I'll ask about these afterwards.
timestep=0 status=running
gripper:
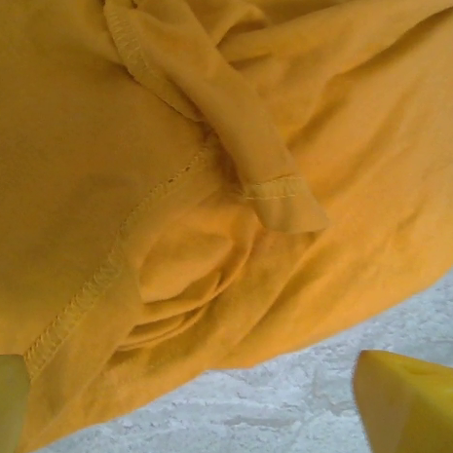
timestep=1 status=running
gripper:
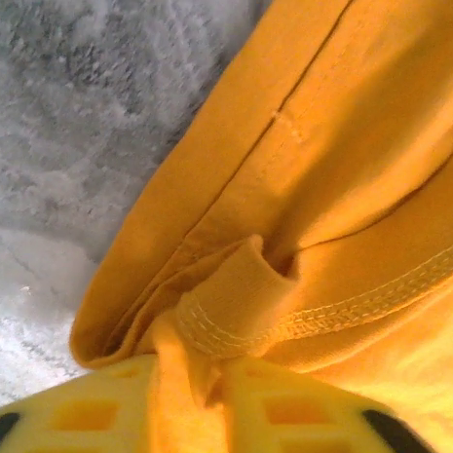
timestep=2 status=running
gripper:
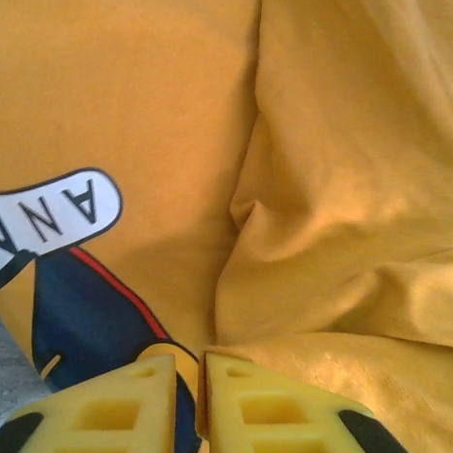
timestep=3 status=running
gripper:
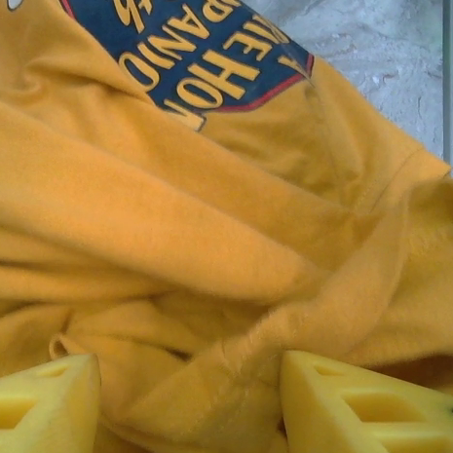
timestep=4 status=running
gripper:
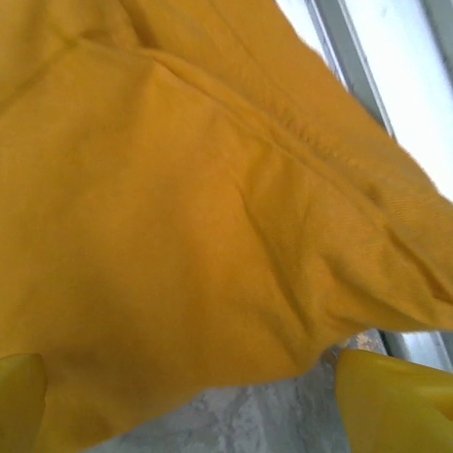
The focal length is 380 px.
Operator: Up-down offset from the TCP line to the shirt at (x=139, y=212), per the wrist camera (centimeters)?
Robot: up by 2.8
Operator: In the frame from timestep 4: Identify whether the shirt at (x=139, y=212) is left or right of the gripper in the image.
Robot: left
